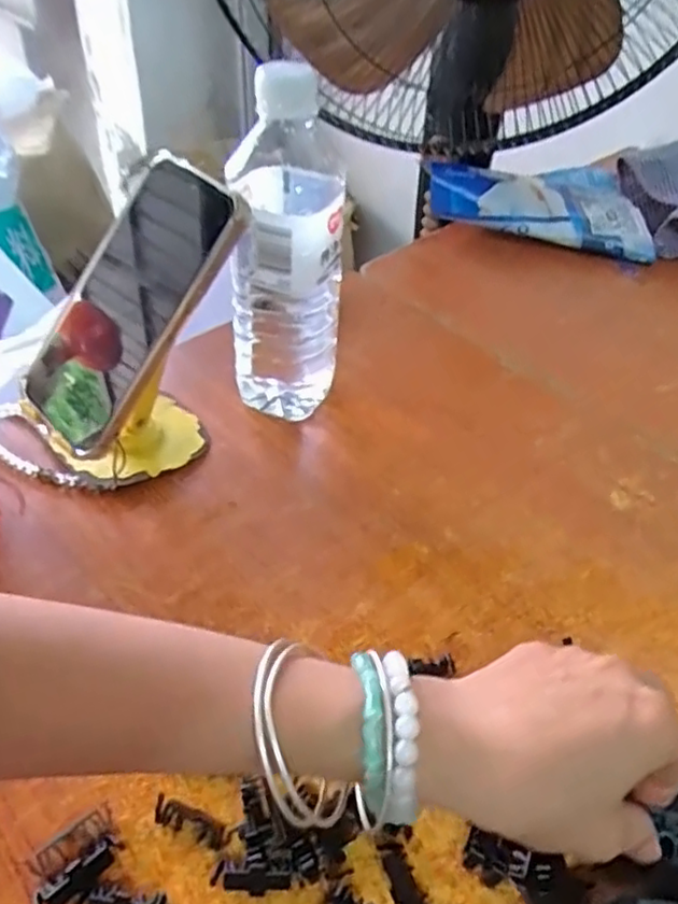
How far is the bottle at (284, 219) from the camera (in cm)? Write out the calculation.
Endpoints: (277, 60), (298, 422)
Real size ≈ 22.4 cm
Size in pixels = √((298 − 277)² + (422 − 60)²) = 363 px
Focal length ≈ 700 px
Distance from the camera = focal length × real size ÷ size in pixels = 700 × 22.4 ÷ 363 = 43.2 cm
